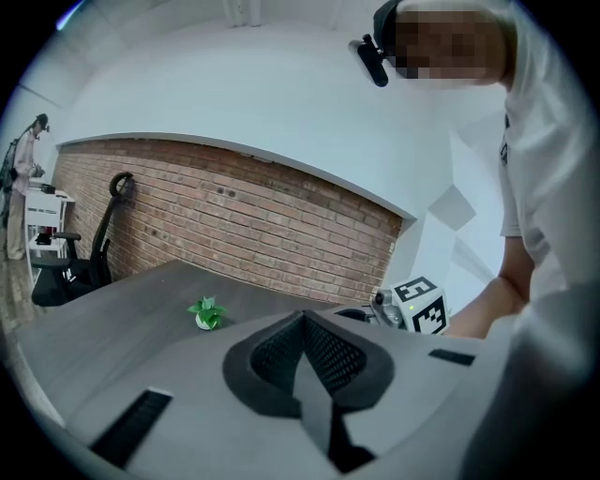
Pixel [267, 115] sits 55.2 centimetres from the camera.
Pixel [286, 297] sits 73.5 centimetres from the camera.
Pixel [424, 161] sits 68.8 centimetres from the camera.
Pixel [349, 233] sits 80.1 centimetres from the camera.
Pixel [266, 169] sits 70.3 centimetres from the camera.
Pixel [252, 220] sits 72.1 centimetres from the camera.
